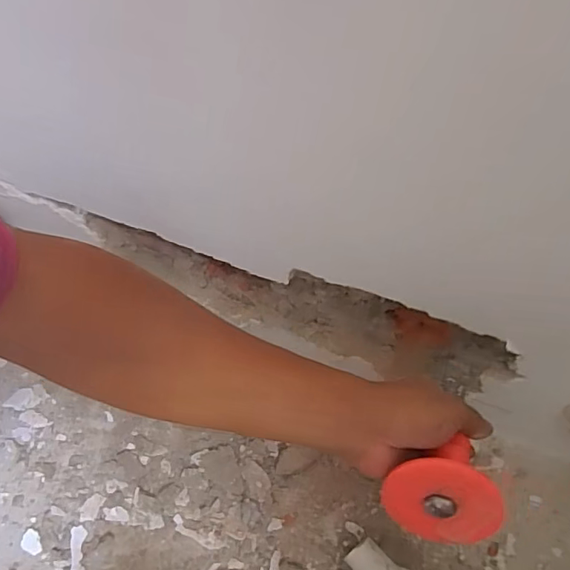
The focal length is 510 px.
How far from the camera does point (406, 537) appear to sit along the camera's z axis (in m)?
0.479

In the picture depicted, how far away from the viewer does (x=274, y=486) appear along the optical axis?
489 mm

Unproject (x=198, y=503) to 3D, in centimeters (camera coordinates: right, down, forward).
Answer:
(-8.4, 21.4, 46.7)

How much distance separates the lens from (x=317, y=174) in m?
0.465

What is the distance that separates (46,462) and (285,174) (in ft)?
1.176

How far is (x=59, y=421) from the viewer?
50.3 cm

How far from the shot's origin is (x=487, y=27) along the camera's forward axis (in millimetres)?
376

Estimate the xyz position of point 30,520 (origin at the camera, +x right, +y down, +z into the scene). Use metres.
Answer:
(-0.245, 0.225, 0.435)

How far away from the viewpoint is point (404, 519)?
1.222 ft

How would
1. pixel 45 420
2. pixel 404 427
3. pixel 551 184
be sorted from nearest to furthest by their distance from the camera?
pixel 404 427
pixel 551 184
pixel 45 420

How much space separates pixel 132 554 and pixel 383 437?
267 millimetres

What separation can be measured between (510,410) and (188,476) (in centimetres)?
32.8

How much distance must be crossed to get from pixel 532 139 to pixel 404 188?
93 millimetres

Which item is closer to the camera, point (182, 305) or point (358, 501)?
point (182, 305)

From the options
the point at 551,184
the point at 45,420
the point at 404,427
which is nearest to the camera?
the point at 404,427

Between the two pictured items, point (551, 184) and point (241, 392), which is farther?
point (551, 184)

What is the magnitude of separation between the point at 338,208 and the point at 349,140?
0.196 feet

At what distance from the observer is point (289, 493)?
0.490 m

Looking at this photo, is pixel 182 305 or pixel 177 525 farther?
pixel 177 525

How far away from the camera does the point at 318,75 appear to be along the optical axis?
0.407 metres

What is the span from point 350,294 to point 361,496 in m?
0.201

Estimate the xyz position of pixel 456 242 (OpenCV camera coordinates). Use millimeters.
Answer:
(147, -31, 492)

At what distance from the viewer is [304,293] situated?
525 millimetres
